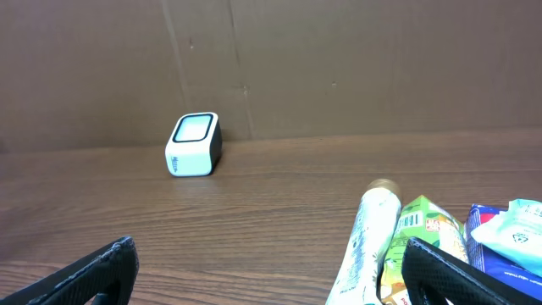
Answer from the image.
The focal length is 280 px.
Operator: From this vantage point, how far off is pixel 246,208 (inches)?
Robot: 16.6 in or so.
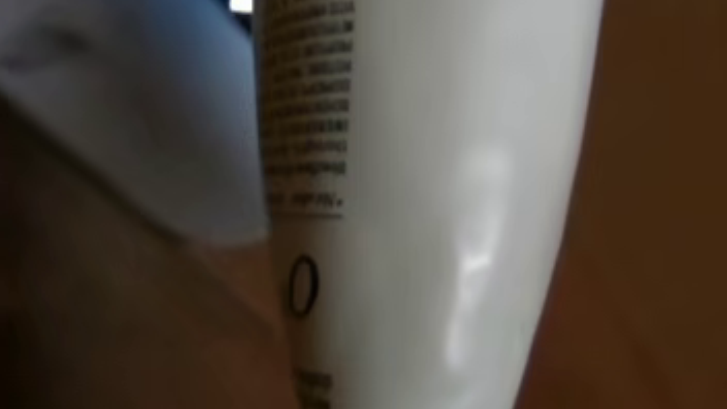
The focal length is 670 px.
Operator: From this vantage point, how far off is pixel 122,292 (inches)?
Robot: 7.4 in or so.
